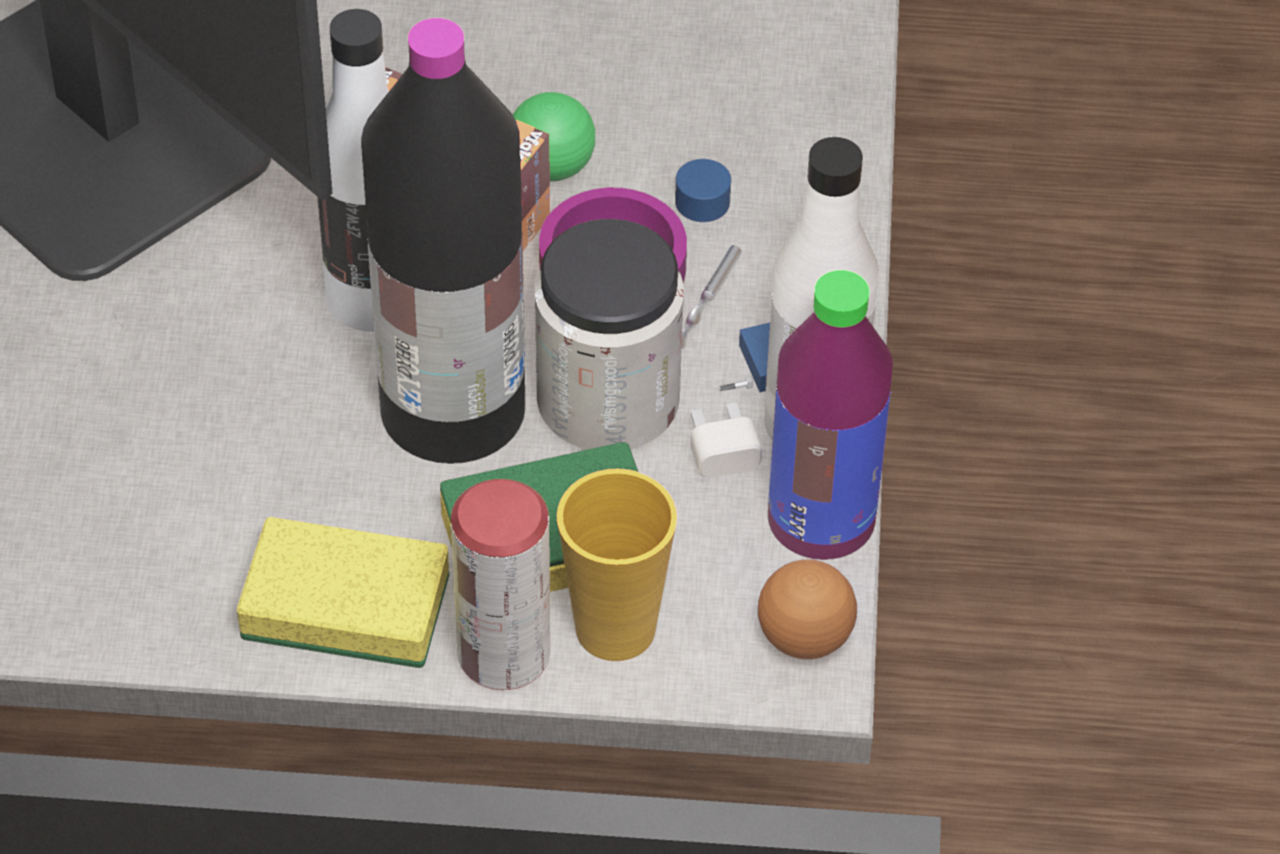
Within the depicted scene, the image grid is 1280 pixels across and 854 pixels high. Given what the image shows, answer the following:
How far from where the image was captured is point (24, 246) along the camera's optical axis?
214.7 centimetres

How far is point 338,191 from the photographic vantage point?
2018 millimetres

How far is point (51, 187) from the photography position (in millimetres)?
2170

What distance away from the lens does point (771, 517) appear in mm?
2010

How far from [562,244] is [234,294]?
0.25 meters

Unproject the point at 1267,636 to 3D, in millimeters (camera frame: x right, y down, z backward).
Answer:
(503, 168, -2754)

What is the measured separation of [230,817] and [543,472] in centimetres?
62.0

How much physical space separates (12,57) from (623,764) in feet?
2.53

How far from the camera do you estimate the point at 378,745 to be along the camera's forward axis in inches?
105.39

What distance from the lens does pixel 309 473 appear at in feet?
6.70

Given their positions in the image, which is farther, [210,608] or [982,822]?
[982,822]

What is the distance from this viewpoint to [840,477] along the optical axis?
6.382 ft

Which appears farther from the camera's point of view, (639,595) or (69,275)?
(69,275)

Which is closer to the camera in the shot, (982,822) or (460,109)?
(460,109)

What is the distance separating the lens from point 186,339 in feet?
6.91

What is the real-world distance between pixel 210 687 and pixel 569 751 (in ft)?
2.51

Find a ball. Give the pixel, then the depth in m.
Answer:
(807,609), 1.919 m

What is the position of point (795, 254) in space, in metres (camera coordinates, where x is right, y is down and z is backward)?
(0.088, -0.097, -1.939)
